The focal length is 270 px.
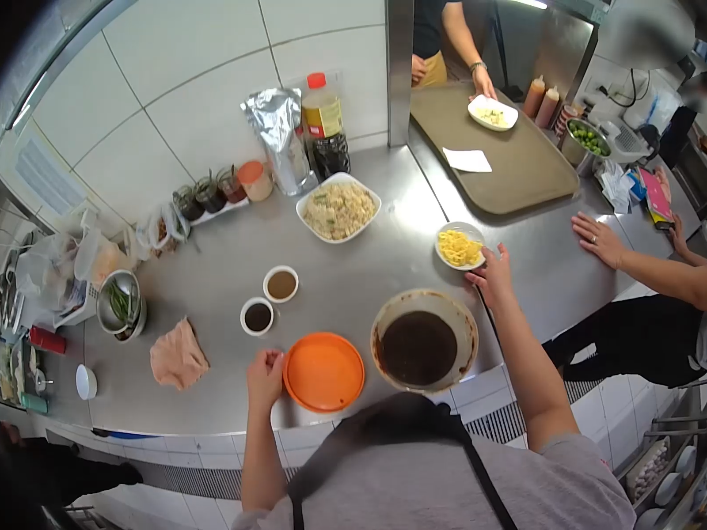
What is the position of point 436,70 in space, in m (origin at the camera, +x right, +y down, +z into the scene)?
(0.293, -0.745, 0.802)

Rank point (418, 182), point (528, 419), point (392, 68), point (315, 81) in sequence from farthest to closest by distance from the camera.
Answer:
1. point (418, 182)
2. point (392, 68)
3. point (315, 81)
4. point (528, 419)

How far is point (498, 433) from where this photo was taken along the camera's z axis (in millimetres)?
1050

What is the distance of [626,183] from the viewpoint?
49.5cm

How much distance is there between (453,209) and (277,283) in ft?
1.366

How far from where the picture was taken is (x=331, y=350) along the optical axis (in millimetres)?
466

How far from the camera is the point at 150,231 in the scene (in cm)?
57.9

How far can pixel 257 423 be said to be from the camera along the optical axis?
0.350 m

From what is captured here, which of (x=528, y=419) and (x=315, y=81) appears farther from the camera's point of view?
(x=315, y=81)

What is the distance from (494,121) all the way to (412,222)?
49.9cm

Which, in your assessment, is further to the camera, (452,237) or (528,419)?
(452,237)

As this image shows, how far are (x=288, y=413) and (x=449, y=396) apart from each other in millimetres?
1087

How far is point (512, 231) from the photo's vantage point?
548mm

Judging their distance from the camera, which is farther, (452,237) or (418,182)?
(418,182)

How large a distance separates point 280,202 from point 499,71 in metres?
1.931

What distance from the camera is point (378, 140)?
0.672 metres

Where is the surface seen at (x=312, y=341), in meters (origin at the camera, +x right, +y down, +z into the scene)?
(-0.076, 0.137, 0.474)

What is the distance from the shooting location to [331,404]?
1.459ft

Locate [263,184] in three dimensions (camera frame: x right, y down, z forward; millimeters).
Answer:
(-221, -195, 619)

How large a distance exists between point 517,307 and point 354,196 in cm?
37.2

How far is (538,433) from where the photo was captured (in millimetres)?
248

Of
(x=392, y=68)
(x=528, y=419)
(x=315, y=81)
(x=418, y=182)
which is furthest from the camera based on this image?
(x=418, y=182)

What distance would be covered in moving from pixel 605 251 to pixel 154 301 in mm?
1237
